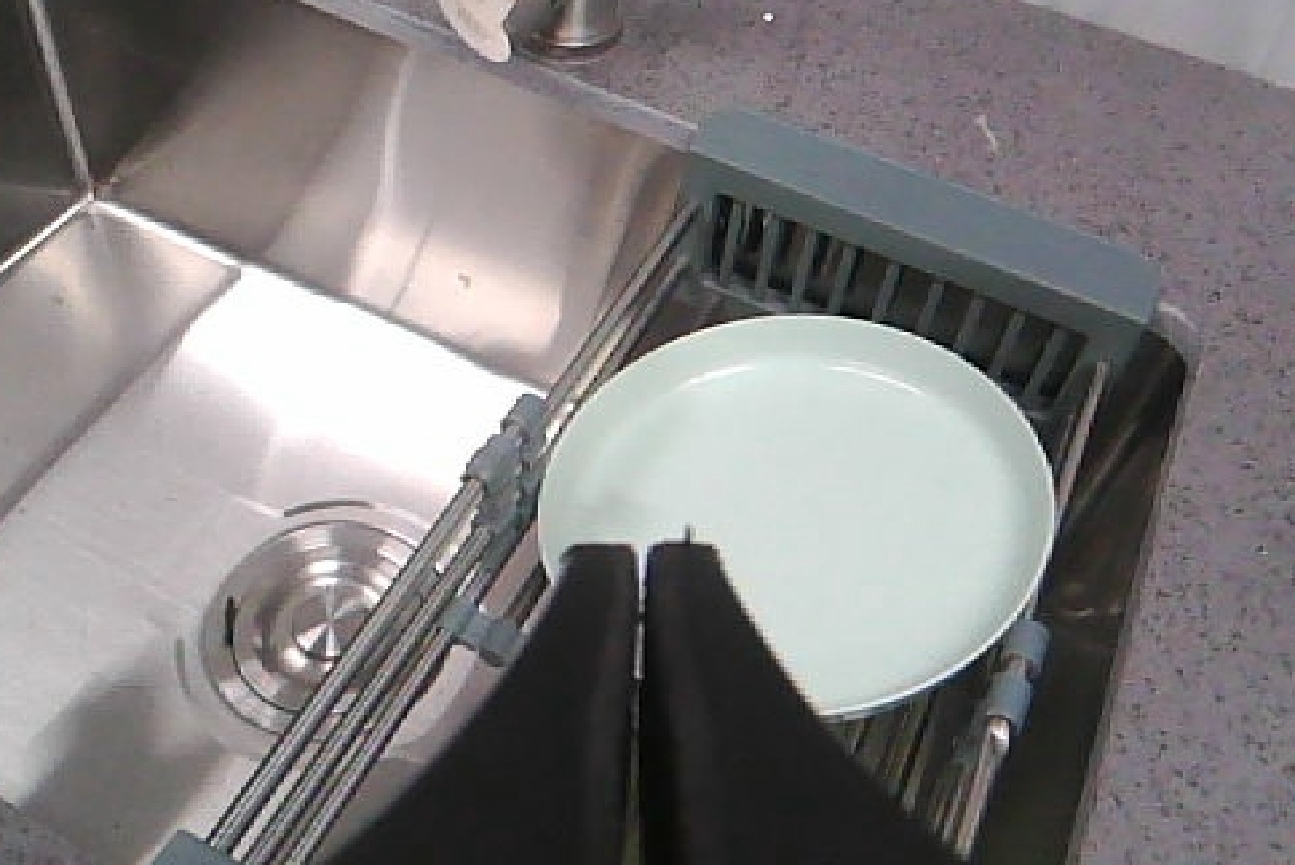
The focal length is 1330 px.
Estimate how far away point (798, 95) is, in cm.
57.5
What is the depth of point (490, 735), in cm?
8.4
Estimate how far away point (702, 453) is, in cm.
51.2
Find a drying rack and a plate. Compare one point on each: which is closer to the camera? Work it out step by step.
Drying rack: at (793, 223), depth: about 54.2 cm
Plate: at (865, 483), depth: about 49.3 cm
Compare the depths: 49.3 < 54.2
Answer: plate
